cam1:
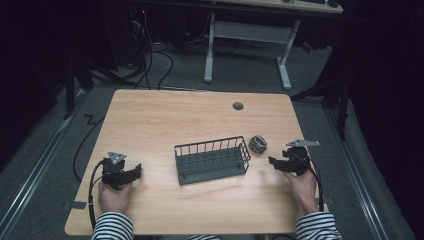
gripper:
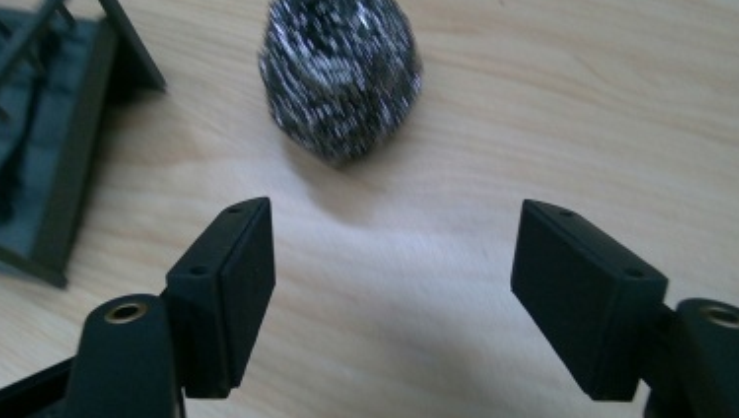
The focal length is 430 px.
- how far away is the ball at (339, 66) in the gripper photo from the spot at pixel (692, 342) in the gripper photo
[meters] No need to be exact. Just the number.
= 0.11
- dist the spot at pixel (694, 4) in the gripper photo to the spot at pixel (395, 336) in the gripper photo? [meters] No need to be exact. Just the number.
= 0.21
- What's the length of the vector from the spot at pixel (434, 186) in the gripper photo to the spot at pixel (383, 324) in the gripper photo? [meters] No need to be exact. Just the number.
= 0.06
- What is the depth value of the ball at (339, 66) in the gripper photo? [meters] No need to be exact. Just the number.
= 0.13
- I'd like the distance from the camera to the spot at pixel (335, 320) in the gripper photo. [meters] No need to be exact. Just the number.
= 0.14
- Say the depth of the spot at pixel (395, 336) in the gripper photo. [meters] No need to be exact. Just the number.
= 0.14
